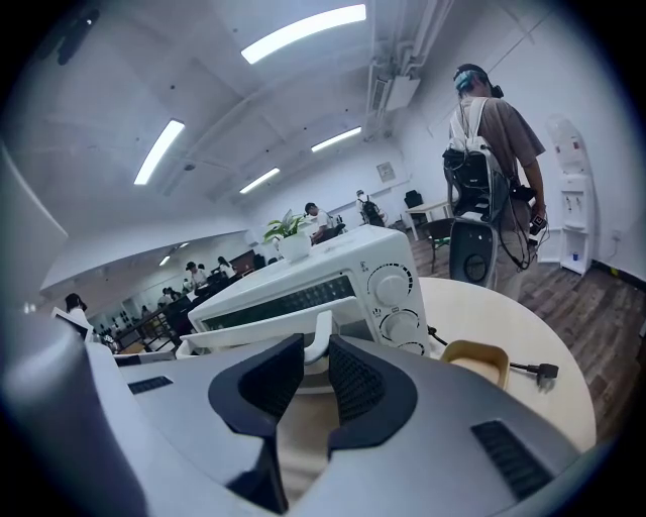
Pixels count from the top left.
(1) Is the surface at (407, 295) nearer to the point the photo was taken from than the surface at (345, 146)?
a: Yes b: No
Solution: a
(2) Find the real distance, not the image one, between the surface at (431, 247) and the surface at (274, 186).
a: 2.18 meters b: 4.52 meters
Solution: b
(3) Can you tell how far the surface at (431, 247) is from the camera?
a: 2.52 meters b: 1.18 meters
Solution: a
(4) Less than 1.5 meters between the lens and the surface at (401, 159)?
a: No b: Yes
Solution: a
